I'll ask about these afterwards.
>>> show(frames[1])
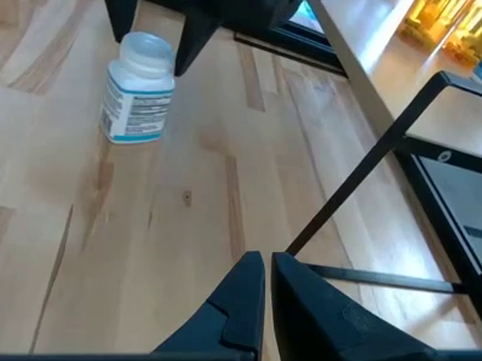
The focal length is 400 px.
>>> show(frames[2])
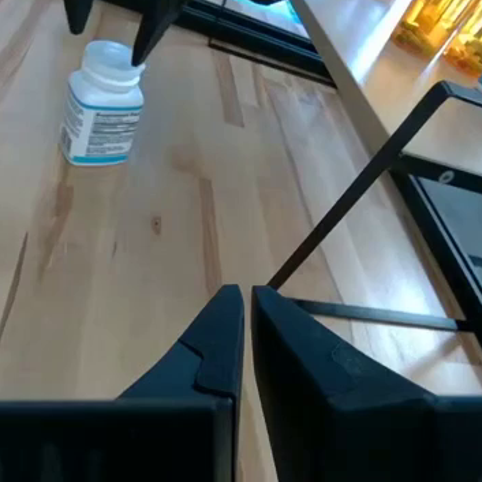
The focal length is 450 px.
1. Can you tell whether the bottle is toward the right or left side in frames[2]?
left
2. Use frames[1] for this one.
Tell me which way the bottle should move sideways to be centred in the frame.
right
